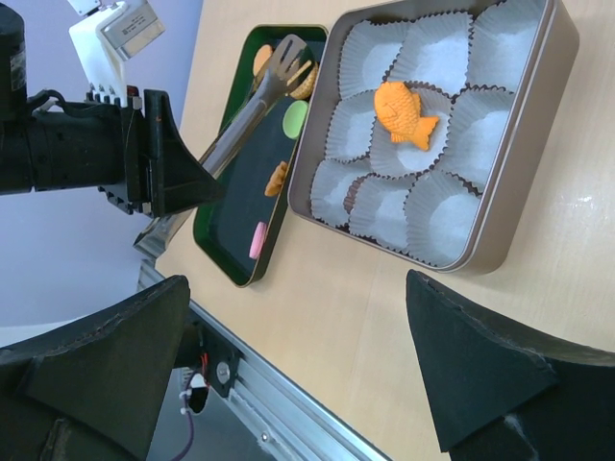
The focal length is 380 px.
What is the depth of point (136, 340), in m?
0.10
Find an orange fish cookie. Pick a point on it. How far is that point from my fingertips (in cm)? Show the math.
Where the fingertips would meet: at (296, 282), depth ≈ 14.9 cm
Orange fish cookie: at (403, 112), depth ≈ 29.9 cm
Ahead = object depth - fingertip depth = 29.9 - 14.9 = 15.0 cm
Right of the fingertips ≈ 7.9 cm
Down from the fingertips ≈ -11.4 cm
Straight-line distance = √(ahead² + right² + down²) = √(15.0² + 7.9² + (-11.4)²) = 20.4 cm
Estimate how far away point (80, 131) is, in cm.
26.7
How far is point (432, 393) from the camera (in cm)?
11.7
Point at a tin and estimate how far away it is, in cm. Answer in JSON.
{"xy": [524, 192], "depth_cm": 25.1}
